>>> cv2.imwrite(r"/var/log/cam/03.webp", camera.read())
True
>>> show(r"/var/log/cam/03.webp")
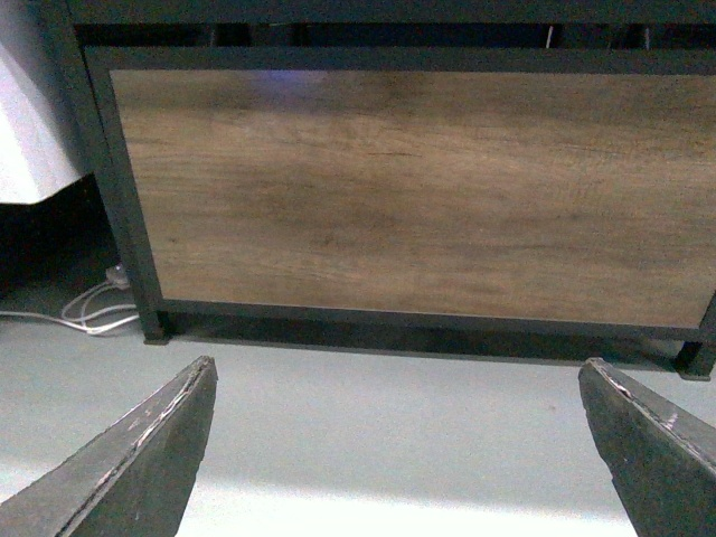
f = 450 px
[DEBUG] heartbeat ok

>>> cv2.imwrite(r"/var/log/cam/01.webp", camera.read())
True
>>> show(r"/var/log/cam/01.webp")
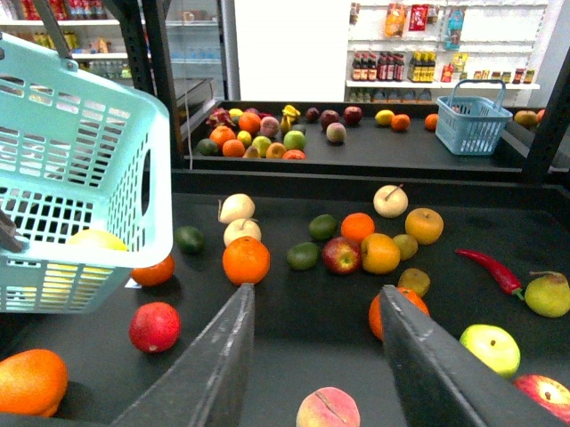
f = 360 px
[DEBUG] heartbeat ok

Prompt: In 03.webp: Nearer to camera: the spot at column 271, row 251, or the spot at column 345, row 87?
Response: spot at column 345, row 87

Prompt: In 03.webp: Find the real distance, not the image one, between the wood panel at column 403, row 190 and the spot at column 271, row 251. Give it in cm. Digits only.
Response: 23

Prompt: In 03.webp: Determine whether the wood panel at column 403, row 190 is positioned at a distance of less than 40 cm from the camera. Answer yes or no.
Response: No

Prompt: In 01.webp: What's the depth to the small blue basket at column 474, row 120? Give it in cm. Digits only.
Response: 139

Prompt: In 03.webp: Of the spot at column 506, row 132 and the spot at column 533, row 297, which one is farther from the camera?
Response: spot at column 533, row 297

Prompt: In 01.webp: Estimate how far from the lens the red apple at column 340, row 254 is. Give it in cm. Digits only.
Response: 74

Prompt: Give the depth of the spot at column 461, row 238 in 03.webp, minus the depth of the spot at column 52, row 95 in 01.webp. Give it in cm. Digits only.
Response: 23

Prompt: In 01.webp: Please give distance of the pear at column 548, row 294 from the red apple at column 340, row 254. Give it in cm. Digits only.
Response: 38

